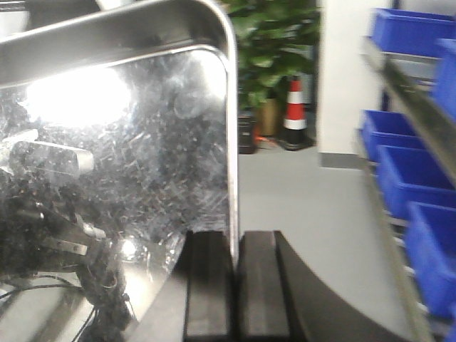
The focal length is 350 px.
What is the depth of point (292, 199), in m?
1.928
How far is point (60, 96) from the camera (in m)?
0.178
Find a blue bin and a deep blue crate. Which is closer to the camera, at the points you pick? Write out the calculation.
Blue bin: at (401, 31), depth ~ 140.2 cm
Deep blue crate: at (437, 288), depth ~ 93.7 cm
Compare the depths: 93.7 < 140.2
Answer: deep blue crate
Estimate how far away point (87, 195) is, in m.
0.169
